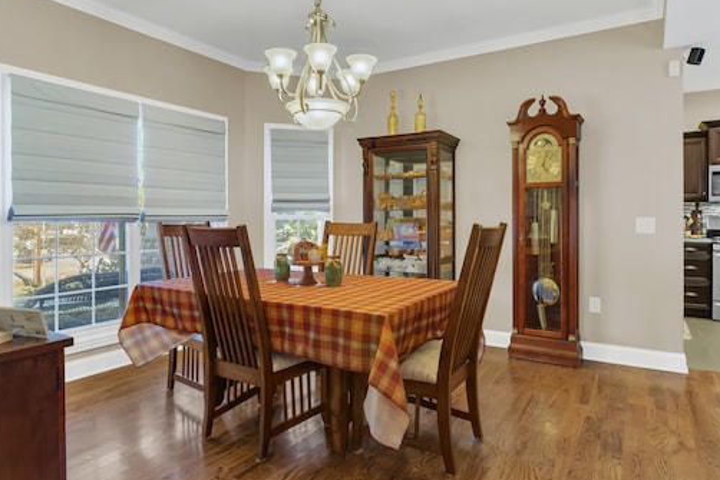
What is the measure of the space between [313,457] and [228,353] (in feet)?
2.03

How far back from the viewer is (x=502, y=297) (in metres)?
4.21

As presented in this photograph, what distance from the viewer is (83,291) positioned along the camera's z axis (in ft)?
11.5

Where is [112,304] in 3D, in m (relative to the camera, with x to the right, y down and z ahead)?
(-1.88, 0.49, 3.70)

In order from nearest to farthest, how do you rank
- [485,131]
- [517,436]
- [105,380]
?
1. [517,436]
2. [105,380]
3. [485,131]

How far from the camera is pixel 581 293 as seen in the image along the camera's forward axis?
3892mm

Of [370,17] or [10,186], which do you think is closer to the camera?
[10,186]

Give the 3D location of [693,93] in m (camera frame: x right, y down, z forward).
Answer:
(3.74, -1.65, 5.59)

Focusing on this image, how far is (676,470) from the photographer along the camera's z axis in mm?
2220

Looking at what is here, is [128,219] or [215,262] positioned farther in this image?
[128,219]

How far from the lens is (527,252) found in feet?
12.6

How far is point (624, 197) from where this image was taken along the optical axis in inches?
146

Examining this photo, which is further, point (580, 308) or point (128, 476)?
point (580, 308)

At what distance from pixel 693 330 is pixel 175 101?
519cm

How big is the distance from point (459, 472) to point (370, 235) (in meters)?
1.57

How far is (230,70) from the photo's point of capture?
4.45 meters

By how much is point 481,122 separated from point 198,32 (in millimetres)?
2438

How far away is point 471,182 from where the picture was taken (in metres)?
4.27

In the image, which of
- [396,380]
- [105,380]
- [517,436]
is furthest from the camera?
[105,380]

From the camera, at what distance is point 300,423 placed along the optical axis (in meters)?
2.47

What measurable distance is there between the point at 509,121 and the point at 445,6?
112 centimetres

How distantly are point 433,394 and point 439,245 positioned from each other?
210 centimetres

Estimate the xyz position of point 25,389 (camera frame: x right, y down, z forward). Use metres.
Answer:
(-0.84, 0.37, 1.22)
